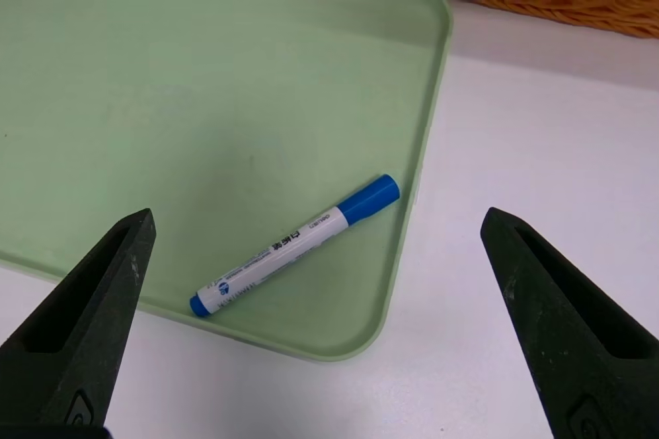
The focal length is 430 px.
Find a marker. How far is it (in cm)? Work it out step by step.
Pixel: (294, 245)
Edge pixels: (192, 310), (397, 183)
Apparent size = sqrt((397 - 192)^2 + (310 - 183)^2) = 241 px
True size: about 14.5 cm
Depth = focal length * true size / apparent size = 430 * 14.5 / 241 = 25.9 cm
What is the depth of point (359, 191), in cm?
26.5
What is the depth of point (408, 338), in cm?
25.6
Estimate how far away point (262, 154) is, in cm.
29.1
